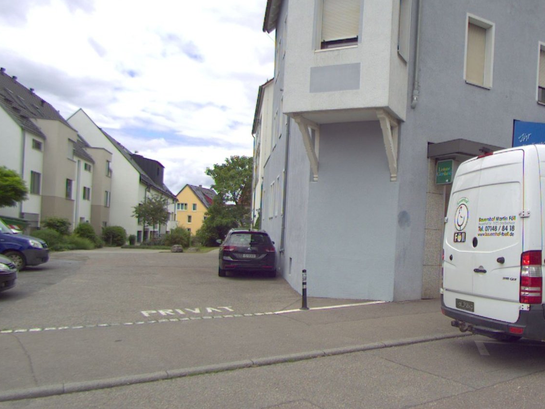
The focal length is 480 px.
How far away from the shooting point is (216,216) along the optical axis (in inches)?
2103

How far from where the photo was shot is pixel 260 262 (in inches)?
564

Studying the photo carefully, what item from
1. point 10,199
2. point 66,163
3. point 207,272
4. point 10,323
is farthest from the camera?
point 66,163

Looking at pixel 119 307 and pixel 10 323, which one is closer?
pixel 10 323

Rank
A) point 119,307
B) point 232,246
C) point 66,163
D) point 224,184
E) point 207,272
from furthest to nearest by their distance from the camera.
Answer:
point 224,184 → point 66,163 → point 207,272 → point 232,246 → point 119,307

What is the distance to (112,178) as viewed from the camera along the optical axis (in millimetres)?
53536

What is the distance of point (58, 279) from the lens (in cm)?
1257

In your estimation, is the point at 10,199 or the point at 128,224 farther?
the point at 128,224

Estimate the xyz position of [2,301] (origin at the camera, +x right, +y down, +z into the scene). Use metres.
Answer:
(-5.06, 1.79, 9.63)

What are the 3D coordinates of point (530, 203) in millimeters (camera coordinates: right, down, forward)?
(2911, -22, 5098)

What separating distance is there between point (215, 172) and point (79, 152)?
1535 cm

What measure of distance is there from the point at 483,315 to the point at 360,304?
3.79 metres

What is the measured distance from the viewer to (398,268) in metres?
10.1

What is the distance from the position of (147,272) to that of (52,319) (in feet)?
22.4

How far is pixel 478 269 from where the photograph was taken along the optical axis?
576cm

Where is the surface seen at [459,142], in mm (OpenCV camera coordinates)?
(3897, -1251, 9634)

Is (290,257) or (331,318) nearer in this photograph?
(331,318)

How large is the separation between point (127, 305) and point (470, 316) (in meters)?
6.26

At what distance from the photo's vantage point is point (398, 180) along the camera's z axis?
1013cm

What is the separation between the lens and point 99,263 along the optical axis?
16.9m

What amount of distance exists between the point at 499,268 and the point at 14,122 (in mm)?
32679

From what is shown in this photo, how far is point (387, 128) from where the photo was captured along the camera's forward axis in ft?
32.1

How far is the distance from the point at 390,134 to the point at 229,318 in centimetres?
517
